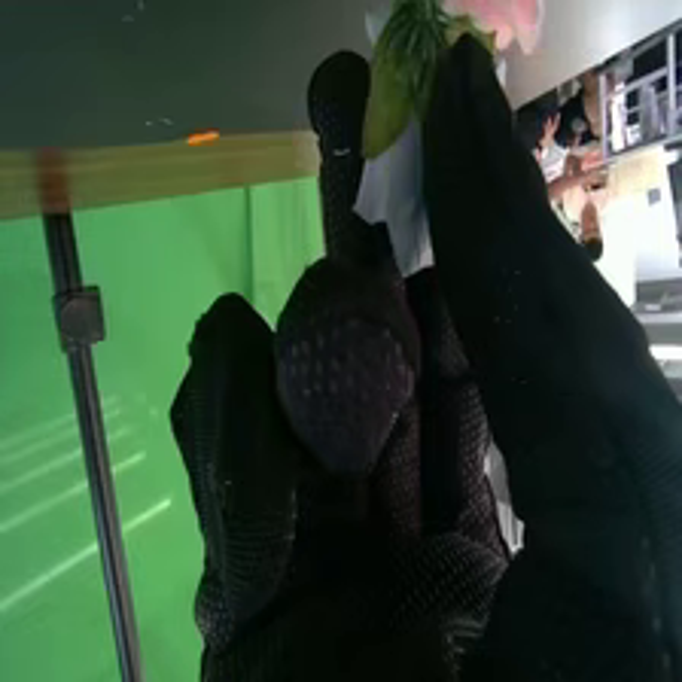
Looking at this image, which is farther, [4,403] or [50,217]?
[4,403]

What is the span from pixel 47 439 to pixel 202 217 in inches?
21.39

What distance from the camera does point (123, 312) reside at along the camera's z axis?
98.1 centimetres

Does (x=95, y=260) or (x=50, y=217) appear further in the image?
(x=95, y=260)

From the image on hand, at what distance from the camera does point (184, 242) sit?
1.099 meters

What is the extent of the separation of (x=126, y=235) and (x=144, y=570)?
0.555m

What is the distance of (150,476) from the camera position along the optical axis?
1022 millimetres

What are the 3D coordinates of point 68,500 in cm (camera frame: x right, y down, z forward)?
(-73.2, 24.2, 90.4)

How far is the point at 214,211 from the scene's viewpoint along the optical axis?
3.848 feet

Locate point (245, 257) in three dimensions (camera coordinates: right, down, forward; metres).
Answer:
(-0.361, -0.166, 1.249)

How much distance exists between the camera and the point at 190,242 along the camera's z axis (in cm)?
111.3

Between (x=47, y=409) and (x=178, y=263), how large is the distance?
0.395 meters

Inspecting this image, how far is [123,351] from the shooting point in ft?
3.214

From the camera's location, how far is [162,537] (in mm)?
1043

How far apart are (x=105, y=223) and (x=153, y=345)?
22.9cm

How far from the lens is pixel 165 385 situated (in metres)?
1.055

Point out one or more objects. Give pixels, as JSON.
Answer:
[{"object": "pale strip", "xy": [400, 199]}]
